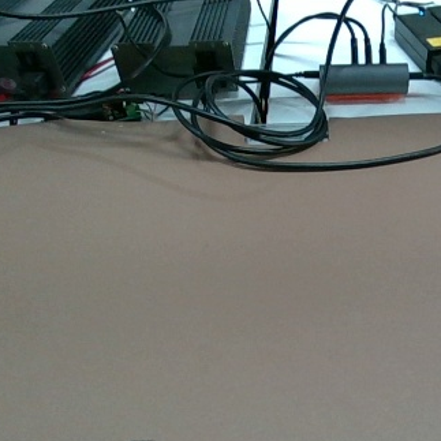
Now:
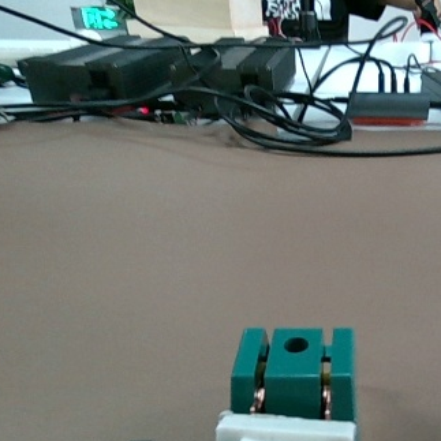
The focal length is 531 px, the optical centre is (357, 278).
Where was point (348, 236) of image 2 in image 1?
[342, 309]
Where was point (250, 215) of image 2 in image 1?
[235, 279]
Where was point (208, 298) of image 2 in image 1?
[212, 421]
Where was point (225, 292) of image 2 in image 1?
[229, 411]
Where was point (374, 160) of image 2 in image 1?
[356, 173]
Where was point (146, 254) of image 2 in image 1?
[136, 355]
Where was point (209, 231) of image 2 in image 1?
[196, 311]
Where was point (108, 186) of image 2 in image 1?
[73, 239]
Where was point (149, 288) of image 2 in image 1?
[149, 411]
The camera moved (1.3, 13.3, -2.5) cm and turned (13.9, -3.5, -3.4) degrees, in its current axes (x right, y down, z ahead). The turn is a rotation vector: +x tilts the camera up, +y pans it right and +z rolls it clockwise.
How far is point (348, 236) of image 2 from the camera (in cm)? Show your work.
Match in image 1: (342, 309)
Lens distortion: small
With the camera's turn undone = (342, 309) rotated by (-13.9, 3.5, 3.4) degrees = (369, 443)
Parallax in y = 443 - 236 = 207 px
Pixels from centre = 443 - 278 = 165 px
Depth = (focal length * move down - pixels from centre * move ahead) / parallax = (531 * 13.3 - 165 * (-2.5)) / 207 = (7062.3 - (-412.5)) / 207 = 7474.8 / 207 = 36.1 cm
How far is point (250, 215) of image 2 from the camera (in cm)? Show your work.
Match in image 1: (235, 279)
Lens distortion: small
With the camera's turn undone = (235, 279) rotated by (-13.9, 3.5, 3.4) degrees = (262, 403)
Parallax in y = 403 - 215 = 188 px
Pixels from centre = 403 - 278 = 125 px
Depth = (focal length * move down - pixels from centre * move ahead) / parallax = (531 * 13.3 - 125 * (-2.5)) / 188 = (7062.3 - (-312.5)) / 188 = 7374.8 / 188 = 39.2 cm
